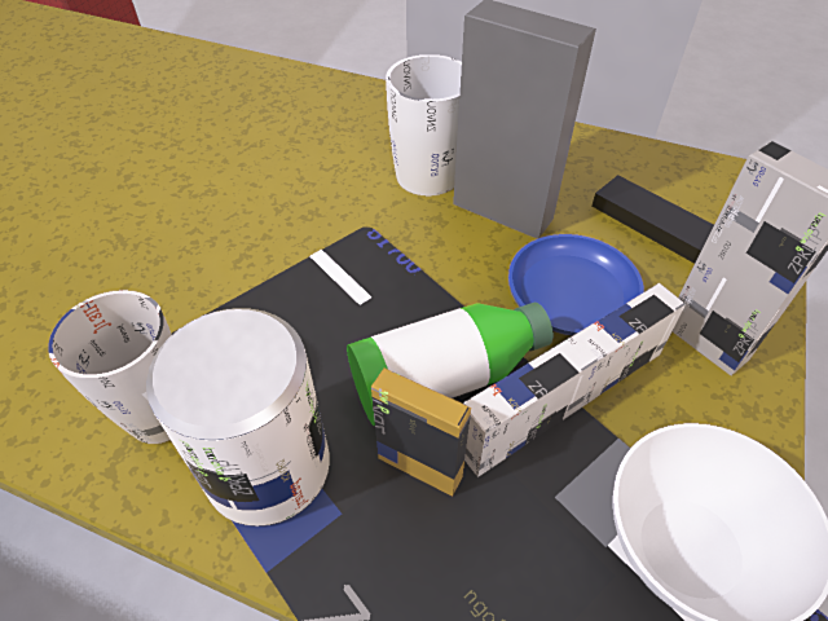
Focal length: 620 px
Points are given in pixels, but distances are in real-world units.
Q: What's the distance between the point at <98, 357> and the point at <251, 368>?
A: 13.2 centimetres
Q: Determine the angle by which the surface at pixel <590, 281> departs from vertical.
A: 90 deg
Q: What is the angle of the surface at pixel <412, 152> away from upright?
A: 4 deg
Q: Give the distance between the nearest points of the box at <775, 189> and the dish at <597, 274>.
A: 2.0 centimetres
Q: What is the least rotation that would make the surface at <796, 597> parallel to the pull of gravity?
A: 23 deg
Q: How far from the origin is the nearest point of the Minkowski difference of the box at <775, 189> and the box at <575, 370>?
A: 2.5 centimetres
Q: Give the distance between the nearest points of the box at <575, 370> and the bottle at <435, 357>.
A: 1.5 centimetres
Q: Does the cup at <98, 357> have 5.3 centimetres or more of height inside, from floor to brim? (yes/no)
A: yes
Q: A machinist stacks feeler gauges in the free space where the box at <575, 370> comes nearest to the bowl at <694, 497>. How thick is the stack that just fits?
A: 4.7 centimetres
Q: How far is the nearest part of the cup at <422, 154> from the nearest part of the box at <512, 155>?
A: 0.5 centimetres
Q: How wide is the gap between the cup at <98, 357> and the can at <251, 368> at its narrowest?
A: 1.6 centimetres
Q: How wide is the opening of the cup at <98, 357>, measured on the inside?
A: 5.4 centimetres
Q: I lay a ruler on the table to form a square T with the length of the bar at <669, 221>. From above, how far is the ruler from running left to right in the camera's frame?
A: 45 deg
